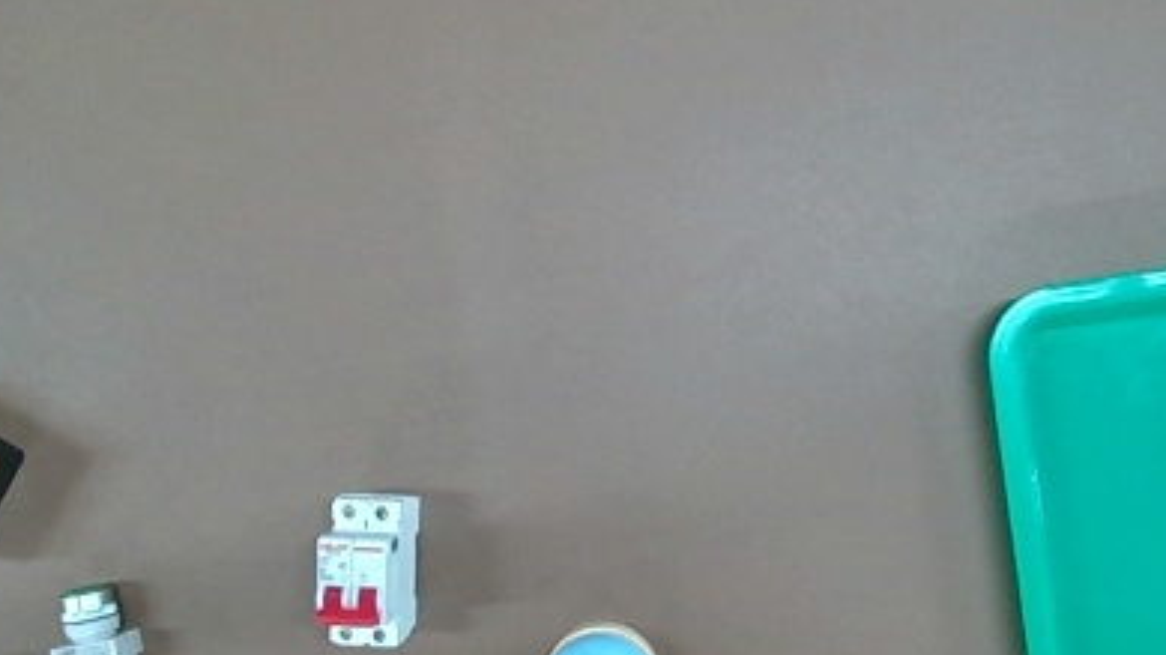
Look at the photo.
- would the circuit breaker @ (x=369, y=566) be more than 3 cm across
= Yep.
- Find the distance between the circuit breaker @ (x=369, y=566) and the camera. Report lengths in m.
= 0.581
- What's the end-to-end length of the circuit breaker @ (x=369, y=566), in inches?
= 3.1
